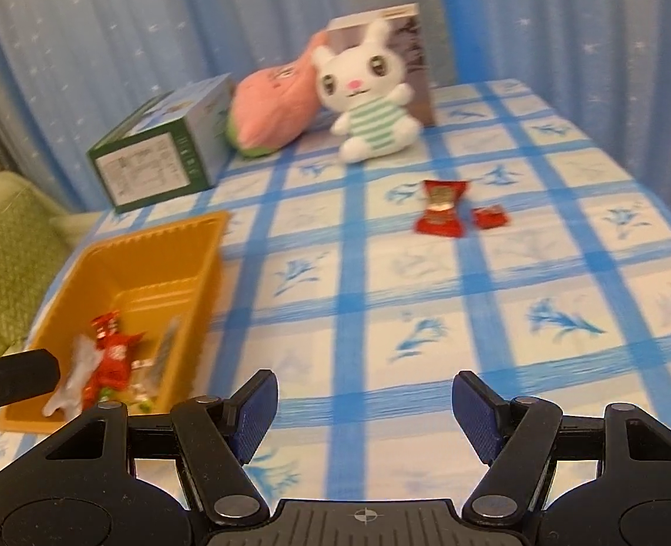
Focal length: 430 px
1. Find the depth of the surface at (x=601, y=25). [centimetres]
approx. 60.9 centimetres
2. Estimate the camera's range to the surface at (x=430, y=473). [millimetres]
approx. 268 millimetres
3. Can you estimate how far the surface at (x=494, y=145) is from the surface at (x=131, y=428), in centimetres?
approx. 58.2 centimetres
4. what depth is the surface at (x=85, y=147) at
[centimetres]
approx. 122.5 centimetres
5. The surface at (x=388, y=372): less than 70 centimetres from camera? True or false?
true
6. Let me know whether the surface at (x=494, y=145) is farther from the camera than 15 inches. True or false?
true
